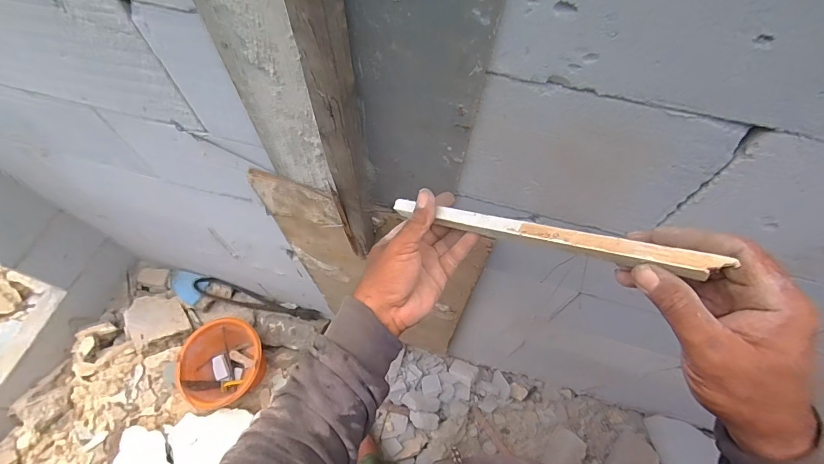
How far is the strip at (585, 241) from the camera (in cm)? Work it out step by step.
Endpoints: (393, 208), (735, 267)
Real size ≈ 31.9 cm
Apparent size = √((735 − 393)² + (267 − 208)²) = 347 px
Focal length ≈ 390 px
Depth = focal length × real size / apparent size = 390 × 31.9 / 347 = 35.9 cm
